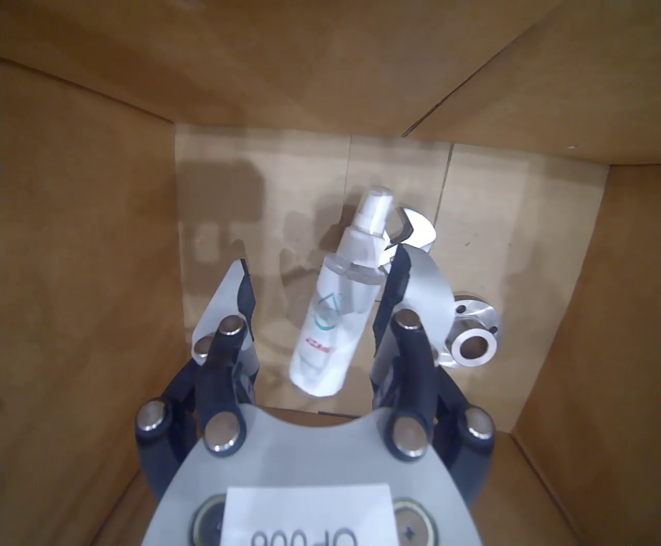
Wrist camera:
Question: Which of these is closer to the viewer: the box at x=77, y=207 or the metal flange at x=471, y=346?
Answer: box

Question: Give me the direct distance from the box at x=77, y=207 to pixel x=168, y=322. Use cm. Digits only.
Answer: 10.6

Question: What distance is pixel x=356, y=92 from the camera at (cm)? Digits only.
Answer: 8.8

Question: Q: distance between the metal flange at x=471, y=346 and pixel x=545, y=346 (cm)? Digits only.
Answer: 8.2

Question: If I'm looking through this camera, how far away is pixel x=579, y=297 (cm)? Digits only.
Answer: 16.2

